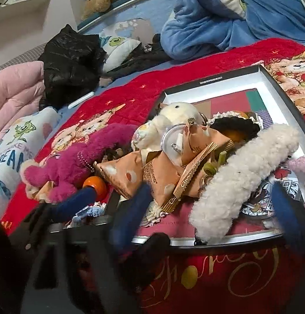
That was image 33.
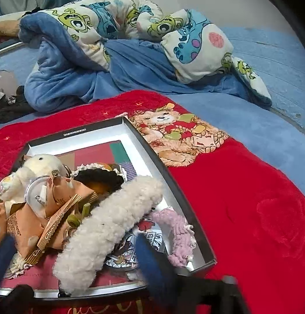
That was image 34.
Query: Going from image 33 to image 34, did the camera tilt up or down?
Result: up
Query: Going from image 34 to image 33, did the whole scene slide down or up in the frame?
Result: up
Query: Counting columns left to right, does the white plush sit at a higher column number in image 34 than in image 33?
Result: no
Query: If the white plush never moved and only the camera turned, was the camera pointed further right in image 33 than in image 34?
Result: no
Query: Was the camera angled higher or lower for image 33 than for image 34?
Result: lower
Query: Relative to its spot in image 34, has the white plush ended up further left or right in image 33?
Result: right
